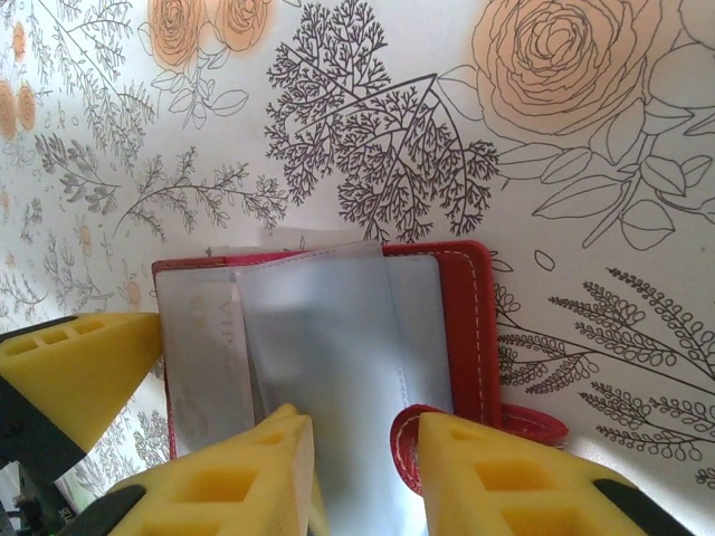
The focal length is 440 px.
From the camera, how far is the surface at 54,61, in centimetres? Digits only.
Answer: 24.1
From the camera, how far is the surface at 111,151, in centimetres? Digits only.
Answer: 21.4
From the camera, how far is the surface at 690,426, in centimetres? Digits only.
Answer: 8.5
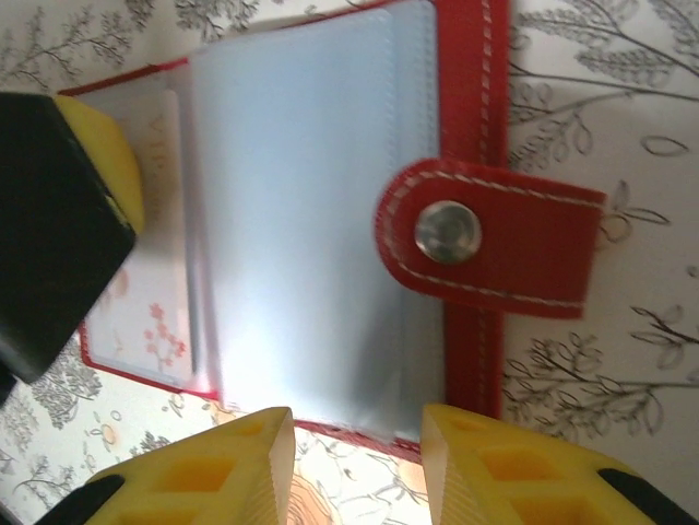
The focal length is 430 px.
From the camera, how far is the surface at 145,249, in centimetres? Digits only.
Answer: 14.2
From the camera, how far is the surface at 99,120, in centimetres? Digits only.
Answer: 10.7
From the camera, how far is the surface at 201,264, in centimetres? Digits only.
Answer: 12.7
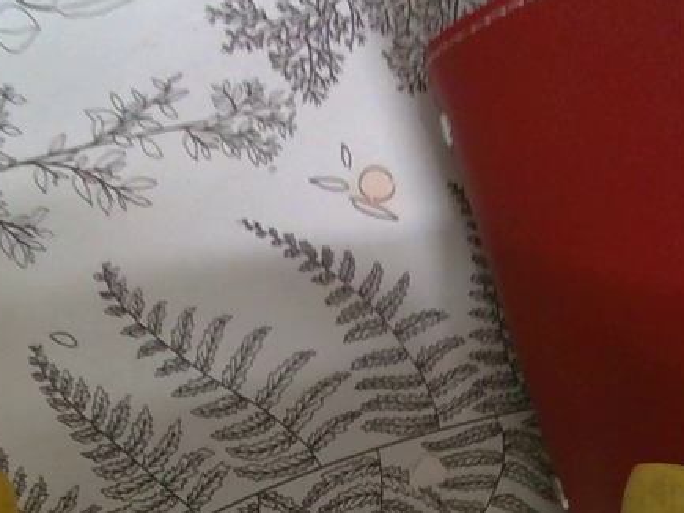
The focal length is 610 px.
From the camera, how far is the surface at 461,471, in centimetres? Digits only.
Answer: 12.1
From the camera, how far is the surface at 170,180, in centimetres? Digits only.
Answer: 12.0
From the camera, how far is the surface at 315,468, in centimetres? Digits only.
Answer: 11.7
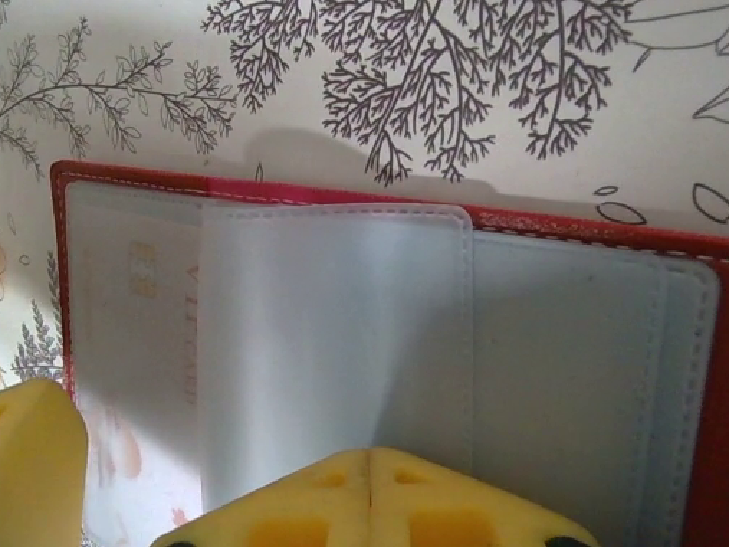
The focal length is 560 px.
From the camera, how far is the surface at 604,147, in centimetres? Digits only.
Answer: 7.3
From the camera, how far is the surface at 318,143, in centimetres? Digits only.
Answer: 9.9
From the camera, how far is the surface at 545,16, in centimetres? Digits only.
Answer: 7.4
